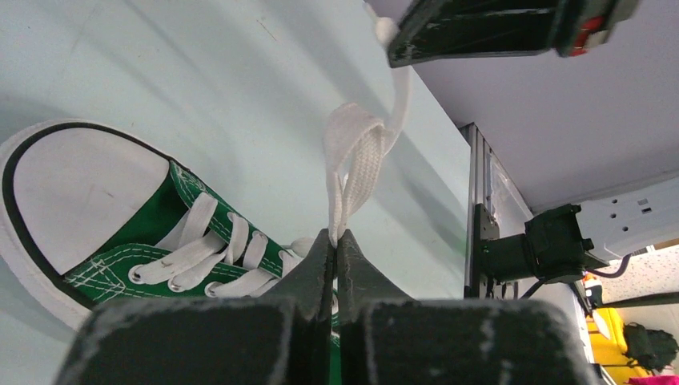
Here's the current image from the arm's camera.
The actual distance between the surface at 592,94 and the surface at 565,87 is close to 47mm.
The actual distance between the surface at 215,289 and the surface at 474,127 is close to 660mm.
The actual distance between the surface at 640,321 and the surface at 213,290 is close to 4632mm.
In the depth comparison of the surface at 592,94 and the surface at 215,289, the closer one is the surface at 215,289.
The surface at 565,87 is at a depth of 613mm.
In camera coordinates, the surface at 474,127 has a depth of 707mm.
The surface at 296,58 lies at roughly 355mm from the camera.
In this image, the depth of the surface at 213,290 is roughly 167mm.
